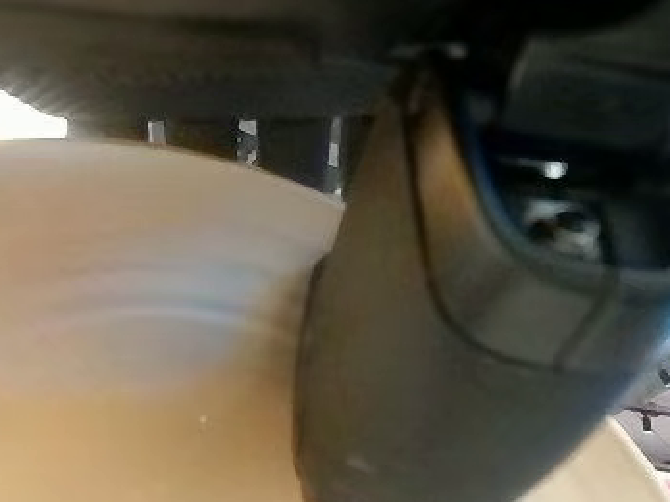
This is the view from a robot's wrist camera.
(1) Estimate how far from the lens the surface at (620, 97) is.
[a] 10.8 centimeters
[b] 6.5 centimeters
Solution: b
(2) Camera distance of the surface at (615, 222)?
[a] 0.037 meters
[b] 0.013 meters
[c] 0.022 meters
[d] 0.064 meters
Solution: d
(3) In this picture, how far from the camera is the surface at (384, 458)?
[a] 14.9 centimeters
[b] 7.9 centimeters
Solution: b
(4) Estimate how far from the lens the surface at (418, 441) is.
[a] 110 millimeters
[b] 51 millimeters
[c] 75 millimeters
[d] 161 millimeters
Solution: c
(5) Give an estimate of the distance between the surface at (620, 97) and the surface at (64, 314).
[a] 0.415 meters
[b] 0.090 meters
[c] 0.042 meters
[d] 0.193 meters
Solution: b
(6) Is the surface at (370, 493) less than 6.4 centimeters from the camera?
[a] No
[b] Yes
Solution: a
